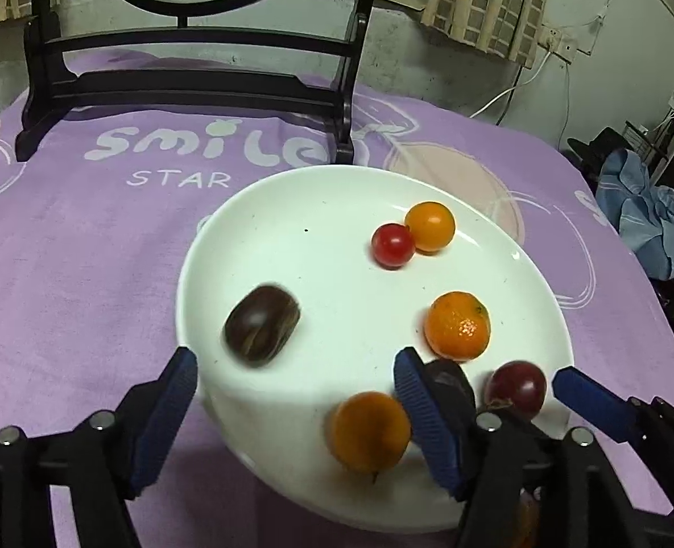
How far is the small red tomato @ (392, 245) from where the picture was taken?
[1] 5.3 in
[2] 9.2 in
[2] 9.2 in
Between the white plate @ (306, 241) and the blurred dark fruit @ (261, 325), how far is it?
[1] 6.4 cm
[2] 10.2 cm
[2] 10.2 cm
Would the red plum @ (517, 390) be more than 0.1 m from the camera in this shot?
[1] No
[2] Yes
[2] Yes
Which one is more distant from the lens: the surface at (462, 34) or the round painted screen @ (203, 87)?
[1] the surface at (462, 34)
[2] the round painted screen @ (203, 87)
[1] the surface at (462, 34)
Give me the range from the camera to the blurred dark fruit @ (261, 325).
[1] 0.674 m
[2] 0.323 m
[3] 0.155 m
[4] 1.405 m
[3] 0.155 m
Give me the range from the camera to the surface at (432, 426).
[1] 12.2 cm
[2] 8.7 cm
[2] 8.7 cm
